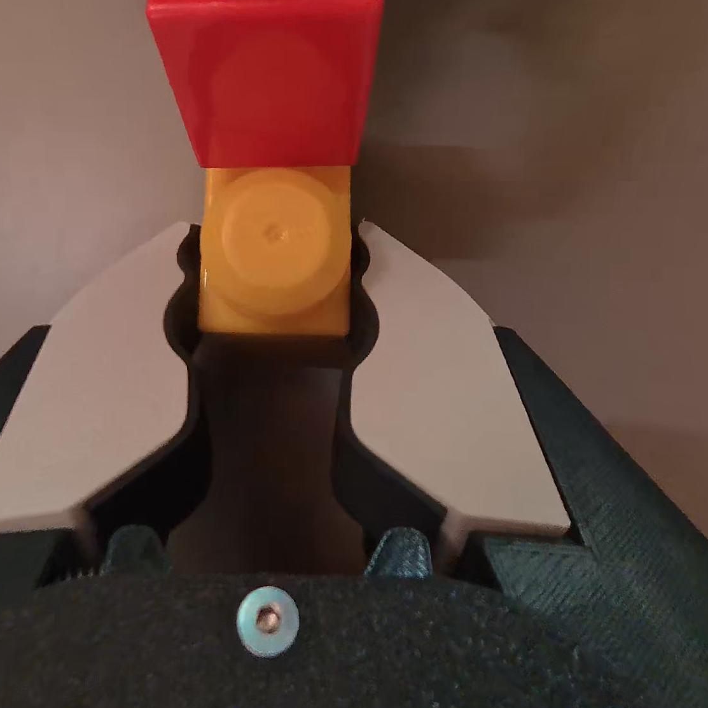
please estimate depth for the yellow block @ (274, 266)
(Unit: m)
Roughly 0.083 m from the viewpoint.
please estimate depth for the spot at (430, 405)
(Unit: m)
Roughly 0.082 m from the viewpoint.
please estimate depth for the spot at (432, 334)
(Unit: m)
Roughly 0.095 m from the viewpoint.
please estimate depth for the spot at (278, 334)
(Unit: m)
Roughly 0.101 m from the viewpoint.
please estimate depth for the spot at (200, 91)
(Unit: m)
Roughly 0.073 m from the viewpoint.
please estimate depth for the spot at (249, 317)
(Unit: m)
Roughly 0.099 m from the viewpoint.
